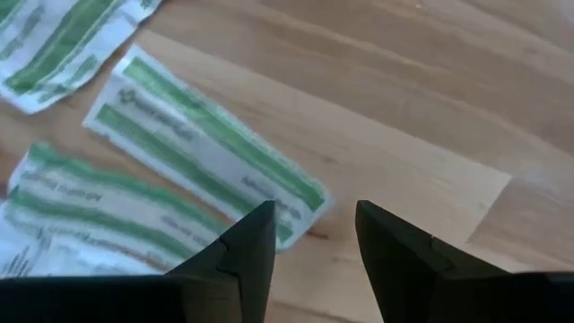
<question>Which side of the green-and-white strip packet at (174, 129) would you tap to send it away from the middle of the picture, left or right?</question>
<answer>right</answer>
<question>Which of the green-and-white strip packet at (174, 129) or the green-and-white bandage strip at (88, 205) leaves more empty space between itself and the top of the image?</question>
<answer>the green-and-white bandage strip</answer>
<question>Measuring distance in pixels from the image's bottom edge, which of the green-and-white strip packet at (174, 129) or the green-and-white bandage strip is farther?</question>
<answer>the green-and-white strip packet</answer>
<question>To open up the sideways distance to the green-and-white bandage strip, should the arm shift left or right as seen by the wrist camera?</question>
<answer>right</answer>
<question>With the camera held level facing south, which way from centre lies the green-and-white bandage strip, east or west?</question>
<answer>east</answer>
